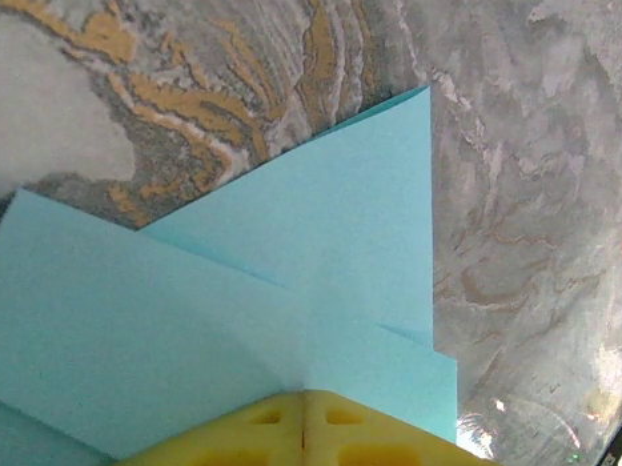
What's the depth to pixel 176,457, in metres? 0.068 metres, roughly.
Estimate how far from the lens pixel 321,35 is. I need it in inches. Its depth is about 2.9 inches.
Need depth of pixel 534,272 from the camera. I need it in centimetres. Maybe 16.7 centimetres.
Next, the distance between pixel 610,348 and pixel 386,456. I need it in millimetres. Estimated: 280 millimetres.
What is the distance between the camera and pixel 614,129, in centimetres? Depth: 18.6 centimetres.
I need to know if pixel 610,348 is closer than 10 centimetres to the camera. No.
